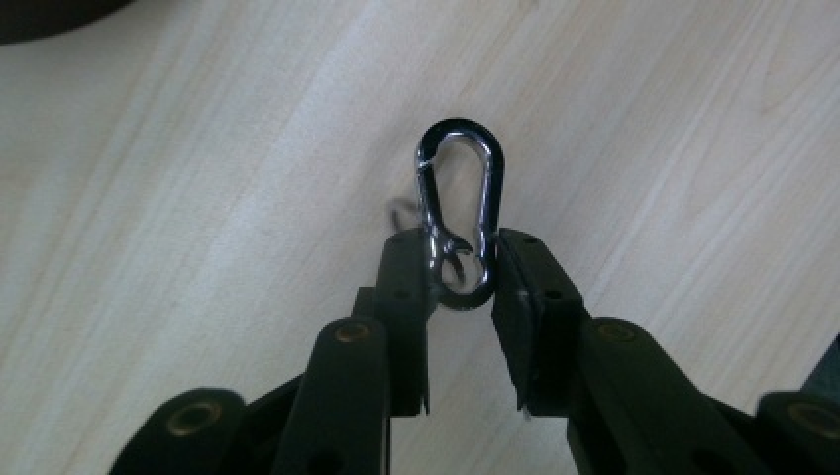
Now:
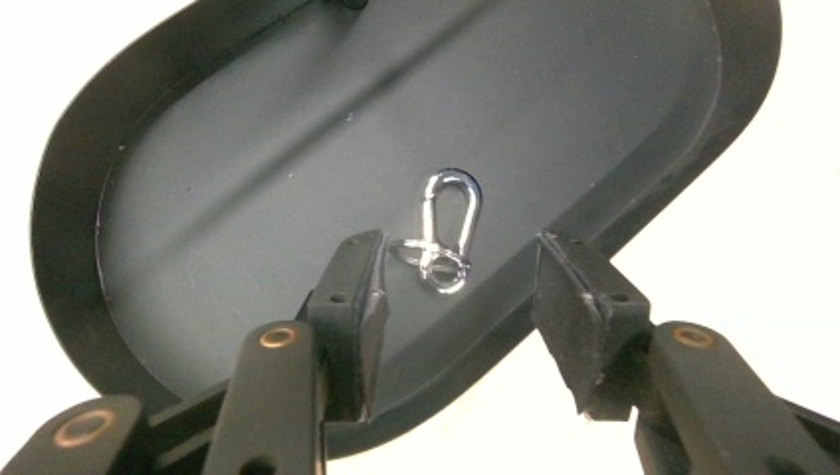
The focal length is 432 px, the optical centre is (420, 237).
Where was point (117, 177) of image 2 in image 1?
out of view
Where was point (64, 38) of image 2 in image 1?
out of view
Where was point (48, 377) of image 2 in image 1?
out of view
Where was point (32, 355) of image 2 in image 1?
out of view
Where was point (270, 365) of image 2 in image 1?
on the gripper
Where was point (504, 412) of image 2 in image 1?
out of view
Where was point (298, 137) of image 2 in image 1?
out of view
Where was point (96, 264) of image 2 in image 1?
out of view
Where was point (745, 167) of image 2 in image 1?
out of view
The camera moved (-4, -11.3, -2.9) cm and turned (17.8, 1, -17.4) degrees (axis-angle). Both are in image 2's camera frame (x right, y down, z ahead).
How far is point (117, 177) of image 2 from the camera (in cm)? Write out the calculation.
In image 1: out of view, so can't triangulate
Depth by eye ≈ 15.5 cm
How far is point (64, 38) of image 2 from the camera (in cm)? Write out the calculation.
In image 1: out of view, so can't triangulate
Depth by eye ≈ 15.9 cm
